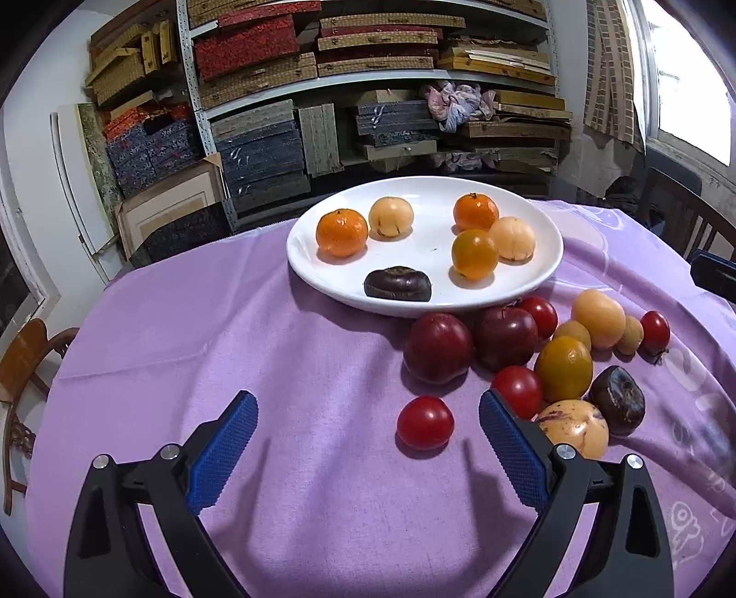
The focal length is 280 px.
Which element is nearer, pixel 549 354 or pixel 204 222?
pixel 549 354

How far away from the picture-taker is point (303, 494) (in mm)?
118

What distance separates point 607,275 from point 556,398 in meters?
0.18

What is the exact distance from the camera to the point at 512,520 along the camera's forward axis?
95 millimetres

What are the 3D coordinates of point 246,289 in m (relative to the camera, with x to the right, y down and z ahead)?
(-0.123, -0.023, 0.264)

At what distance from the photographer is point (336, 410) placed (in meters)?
0.15

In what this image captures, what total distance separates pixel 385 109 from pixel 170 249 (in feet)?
3.73

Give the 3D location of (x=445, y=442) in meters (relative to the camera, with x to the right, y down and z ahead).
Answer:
(0.037, 0.063, 0.124)

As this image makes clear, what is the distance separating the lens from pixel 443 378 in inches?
5.76

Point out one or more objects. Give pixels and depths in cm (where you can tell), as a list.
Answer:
- deeper amber-orange fruit (474,254): 19.4 cm
- lilac tablecloth (276,322): 21.1 cm
- yellow-green citrus (562,368): 12.0 cm
- white plate (318,272)

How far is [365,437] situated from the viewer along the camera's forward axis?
0.14 m

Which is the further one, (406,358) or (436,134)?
(436,134)

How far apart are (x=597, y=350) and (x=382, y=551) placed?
7.46 inches

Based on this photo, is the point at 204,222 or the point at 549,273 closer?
the point at 549,273

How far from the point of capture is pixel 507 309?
151 millimetres

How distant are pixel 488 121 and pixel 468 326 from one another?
1.37 metres

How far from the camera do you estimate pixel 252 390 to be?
16.7 cm

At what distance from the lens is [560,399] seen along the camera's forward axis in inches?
4.73
